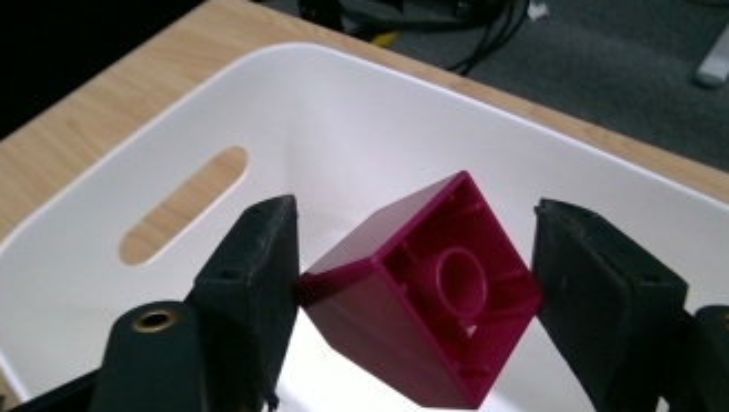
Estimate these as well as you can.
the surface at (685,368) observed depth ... 7 cm.
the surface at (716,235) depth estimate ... 16 cm.
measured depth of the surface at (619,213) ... 18 cm.
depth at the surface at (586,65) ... 141 cm.
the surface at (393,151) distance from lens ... 25 cm.
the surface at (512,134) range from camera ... 19 cm.
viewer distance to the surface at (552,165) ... 19 cm.
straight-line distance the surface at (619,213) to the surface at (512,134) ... 5 cm.
